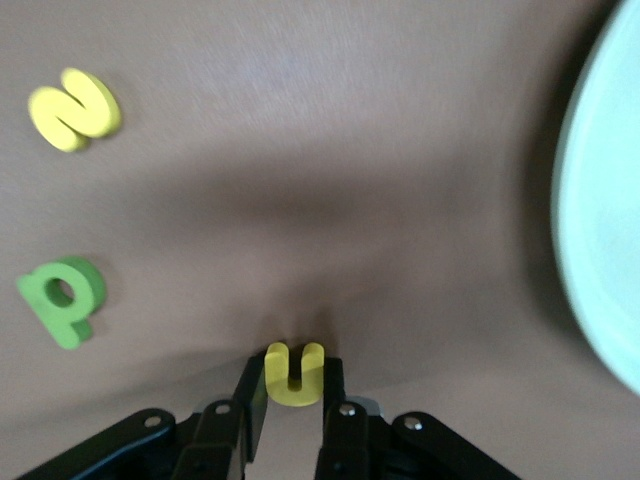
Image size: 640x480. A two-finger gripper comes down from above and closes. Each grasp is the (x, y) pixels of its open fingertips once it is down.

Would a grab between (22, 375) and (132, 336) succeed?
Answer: No

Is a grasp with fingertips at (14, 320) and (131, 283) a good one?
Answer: Yes

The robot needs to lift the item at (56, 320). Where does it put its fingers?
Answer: [[21, 324], [128, 277]]

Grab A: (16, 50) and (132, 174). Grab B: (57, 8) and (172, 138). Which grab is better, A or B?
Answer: A

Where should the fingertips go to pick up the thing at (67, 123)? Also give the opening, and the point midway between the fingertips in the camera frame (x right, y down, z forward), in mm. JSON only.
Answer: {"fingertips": [[35, 54], [119, 167]], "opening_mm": 42, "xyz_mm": [-81, -43, 128]}

